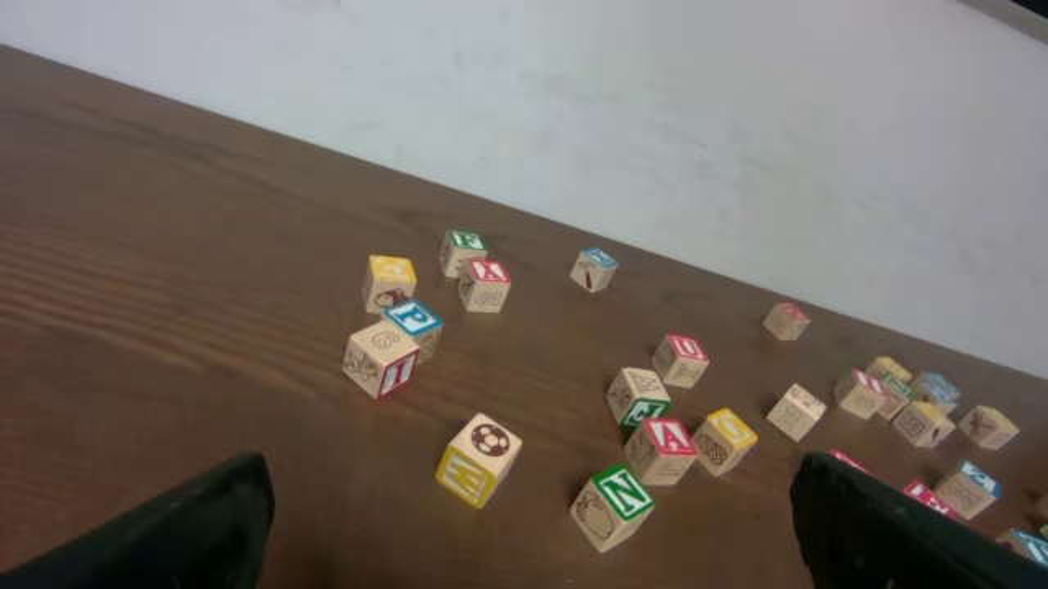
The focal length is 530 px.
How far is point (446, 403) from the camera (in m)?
0.331
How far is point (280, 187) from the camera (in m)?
0.473
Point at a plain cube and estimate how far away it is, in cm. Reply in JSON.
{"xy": [380, 359], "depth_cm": 30.0}
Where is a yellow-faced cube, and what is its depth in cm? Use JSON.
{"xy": [390, 280], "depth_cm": 36.6}
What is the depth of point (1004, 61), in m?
0.555
